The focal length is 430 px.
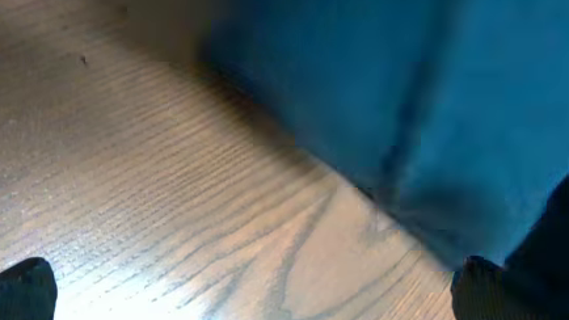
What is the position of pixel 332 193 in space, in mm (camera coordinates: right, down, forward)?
(33, 23, 303)

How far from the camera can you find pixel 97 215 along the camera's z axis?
0.210 metres

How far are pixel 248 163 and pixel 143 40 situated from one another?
0.096m

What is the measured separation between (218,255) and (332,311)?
9.5cm

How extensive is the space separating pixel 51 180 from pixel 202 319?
110 millimetres

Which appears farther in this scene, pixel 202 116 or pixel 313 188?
pixel 313 188

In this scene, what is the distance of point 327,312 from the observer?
0.291 m

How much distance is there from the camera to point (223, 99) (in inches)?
10.15

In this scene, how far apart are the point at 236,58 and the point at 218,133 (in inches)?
1.92

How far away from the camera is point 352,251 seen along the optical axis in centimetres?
30.9

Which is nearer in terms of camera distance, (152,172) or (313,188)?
(152,172)

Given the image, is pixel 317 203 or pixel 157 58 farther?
pixel 317 203

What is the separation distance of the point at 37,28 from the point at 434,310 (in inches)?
13.45

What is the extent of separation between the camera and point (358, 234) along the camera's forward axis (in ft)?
1.030

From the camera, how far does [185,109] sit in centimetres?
24.2

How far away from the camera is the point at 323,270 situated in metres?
0.292

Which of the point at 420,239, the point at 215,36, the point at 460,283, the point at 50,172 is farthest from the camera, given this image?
the point at 420,239

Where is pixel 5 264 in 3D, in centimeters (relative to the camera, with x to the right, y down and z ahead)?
(-12.5, 4.7, 18.6)

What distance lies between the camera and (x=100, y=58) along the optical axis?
216 mm

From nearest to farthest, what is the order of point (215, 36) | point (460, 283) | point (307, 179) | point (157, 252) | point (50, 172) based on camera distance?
point (460, 283), point (50, 172), point (157, 252), point (215, 36), point (307, 179)

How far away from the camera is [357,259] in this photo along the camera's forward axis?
311 mm

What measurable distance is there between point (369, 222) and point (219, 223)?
12.3 cm

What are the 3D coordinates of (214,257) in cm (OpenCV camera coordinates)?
(-4.1, 5.6, 24.6)
